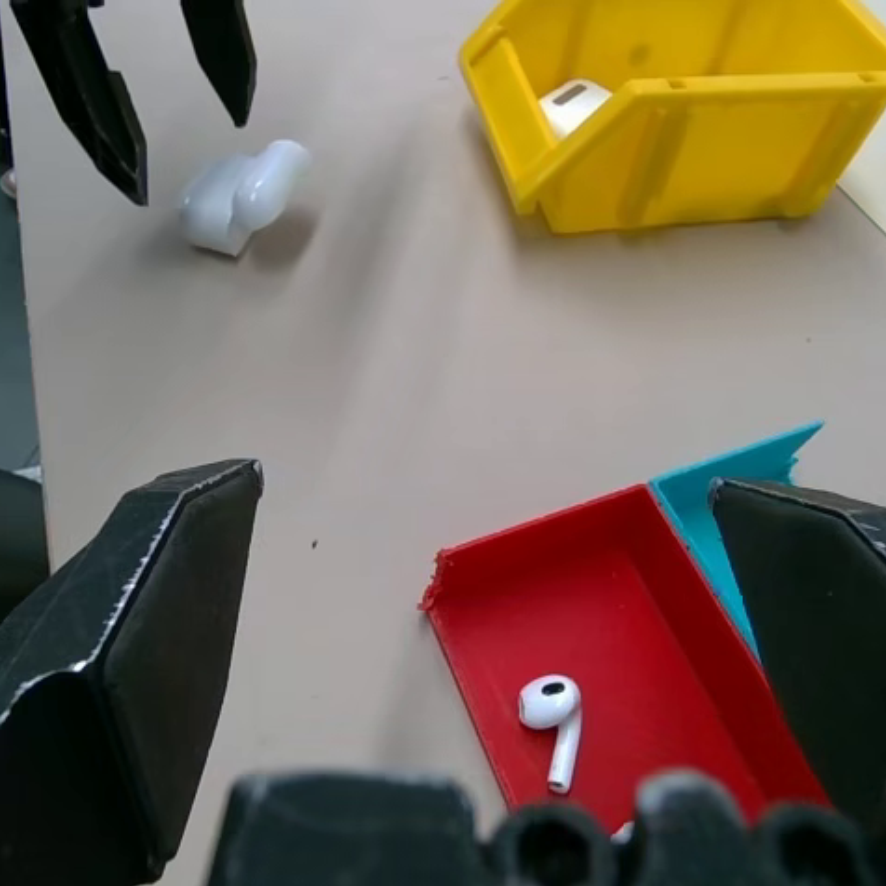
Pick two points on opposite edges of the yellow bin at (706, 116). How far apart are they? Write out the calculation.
Actual span ~ 17.6 cm
Opposite edges: (483, 116), (879, 116)
Span in the image = 879 - 483 = 396 px
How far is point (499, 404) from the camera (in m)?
0.291
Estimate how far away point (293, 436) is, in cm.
27.6
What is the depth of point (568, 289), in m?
0.329
